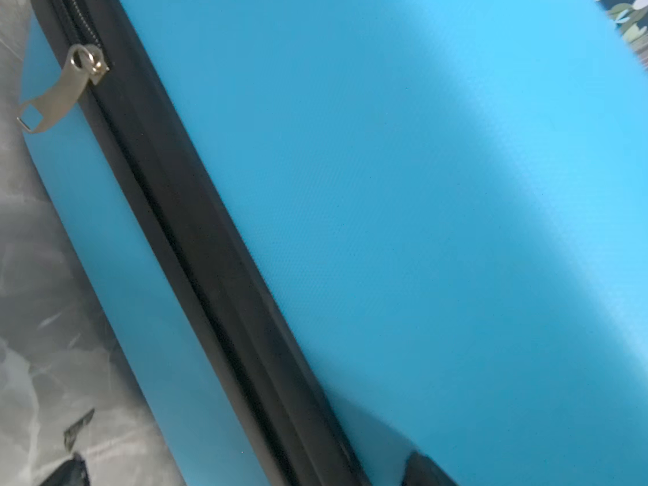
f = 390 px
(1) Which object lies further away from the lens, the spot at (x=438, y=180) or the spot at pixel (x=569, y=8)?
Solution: spot at pixel (x=569, y=8)
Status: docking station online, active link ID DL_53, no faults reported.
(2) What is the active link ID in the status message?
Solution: DL_53
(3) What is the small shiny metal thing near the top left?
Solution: A zipper pull
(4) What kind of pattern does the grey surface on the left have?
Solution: Marble-like, with lighter streaks
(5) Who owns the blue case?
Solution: The photo doesn't show who owns it, so I can't tell.
